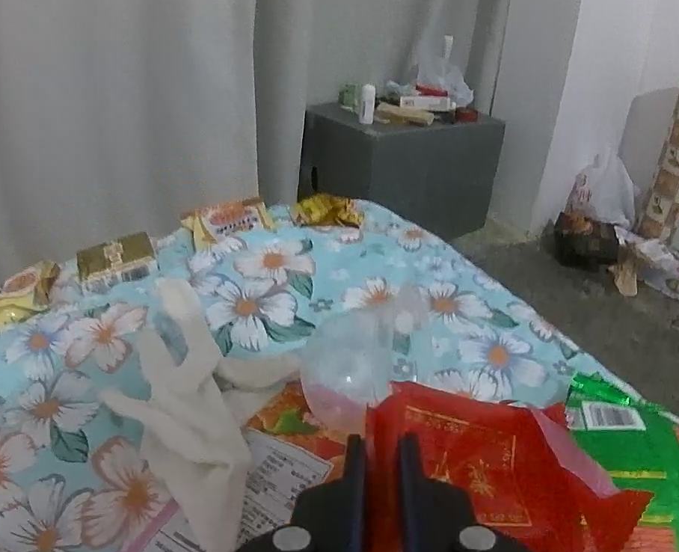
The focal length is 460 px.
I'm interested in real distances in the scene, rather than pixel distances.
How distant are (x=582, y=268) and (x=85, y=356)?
1466 mm

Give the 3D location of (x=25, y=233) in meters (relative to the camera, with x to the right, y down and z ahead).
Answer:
(-0.791, -0.135, 0.969)

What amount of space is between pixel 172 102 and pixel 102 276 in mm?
794

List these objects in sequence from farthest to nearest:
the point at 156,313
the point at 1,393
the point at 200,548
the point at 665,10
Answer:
the point at 665,10 → the point at 156,313 → the point at 1,393 → the point at 200,548

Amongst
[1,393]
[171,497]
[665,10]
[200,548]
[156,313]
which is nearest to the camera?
[200,548]

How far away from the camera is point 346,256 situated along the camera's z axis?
1.316ft

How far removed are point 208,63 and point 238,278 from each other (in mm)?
813

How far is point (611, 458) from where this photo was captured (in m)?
0.20

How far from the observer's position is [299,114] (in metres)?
1.16

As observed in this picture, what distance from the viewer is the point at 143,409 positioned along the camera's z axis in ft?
0.72

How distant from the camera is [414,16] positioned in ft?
4.34

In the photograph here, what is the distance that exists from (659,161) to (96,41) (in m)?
1.77

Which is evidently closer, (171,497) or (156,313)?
(171,497)

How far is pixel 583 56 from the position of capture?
1223mm

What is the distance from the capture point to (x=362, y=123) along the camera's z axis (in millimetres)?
1156

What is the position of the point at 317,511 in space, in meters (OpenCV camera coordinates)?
(-0.005, 0.047, 0.085)

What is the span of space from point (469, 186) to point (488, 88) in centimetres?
42.4

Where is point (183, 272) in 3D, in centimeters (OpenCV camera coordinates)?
(-13.2, -0.5, 37.7)

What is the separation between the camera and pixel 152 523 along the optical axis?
193mm

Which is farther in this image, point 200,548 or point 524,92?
point 524,92

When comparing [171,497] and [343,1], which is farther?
[343,1]

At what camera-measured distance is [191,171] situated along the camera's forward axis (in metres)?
1.10

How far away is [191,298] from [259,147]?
1001 millimetres
